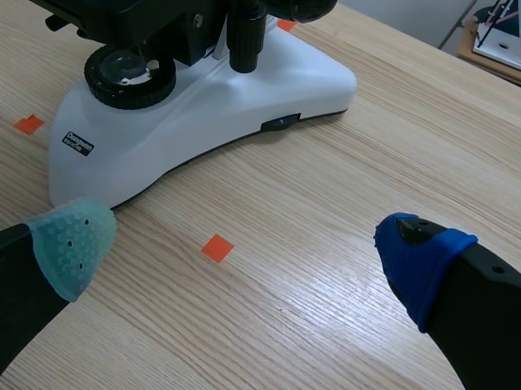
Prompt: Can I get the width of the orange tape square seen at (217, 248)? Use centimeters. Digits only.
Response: 2.0

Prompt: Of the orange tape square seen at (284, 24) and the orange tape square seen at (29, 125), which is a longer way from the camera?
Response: orange tape square seen at (284, 24)

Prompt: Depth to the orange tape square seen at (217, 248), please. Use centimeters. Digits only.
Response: 30.1

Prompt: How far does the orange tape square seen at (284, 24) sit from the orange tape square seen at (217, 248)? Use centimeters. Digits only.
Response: 30.5

